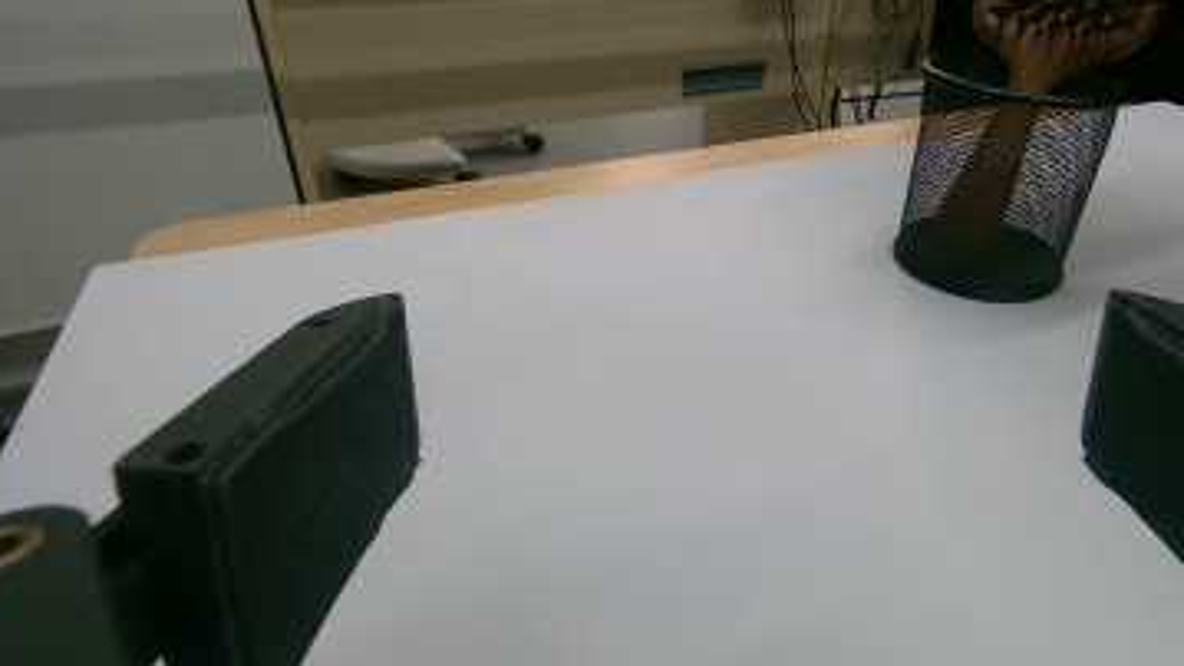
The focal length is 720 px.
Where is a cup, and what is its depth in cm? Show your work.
Position in the image: (1010, 146)
Endpoints: (974, 299), (1019, 92)
Size in the image = sqrt((1019 - 974)^2 + (299 - 92)^2) = 212 px
Real size: about 9.6 cm
Distance from the camera = focal length * real size / size in the image = 720 * 9.6 / 212 = 32.6 cm
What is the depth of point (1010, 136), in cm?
30.0
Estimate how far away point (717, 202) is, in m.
0.43
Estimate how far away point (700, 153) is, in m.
0.56
